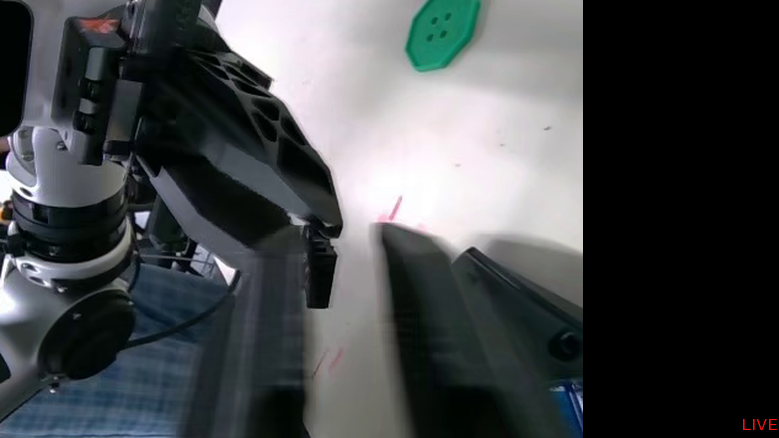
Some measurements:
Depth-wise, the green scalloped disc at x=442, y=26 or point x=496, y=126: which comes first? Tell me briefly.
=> That would be point x=496, y=126.
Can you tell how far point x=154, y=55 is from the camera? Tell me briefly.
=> About 13.2 cm from the camera.
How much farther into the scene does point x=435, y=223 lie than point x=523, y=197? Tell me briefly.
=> Around 3.6 cm deeper.
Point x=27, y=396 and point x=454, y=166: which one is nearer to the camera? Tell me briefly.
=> Point x=454, y=166 is nearer.
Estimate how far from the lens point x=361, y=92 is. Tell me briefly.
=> Depth: 29.7 cm.
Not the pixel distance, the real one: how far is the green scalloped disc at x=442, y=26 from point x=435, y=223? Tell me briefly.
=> Somewhere around 10.4 cm.
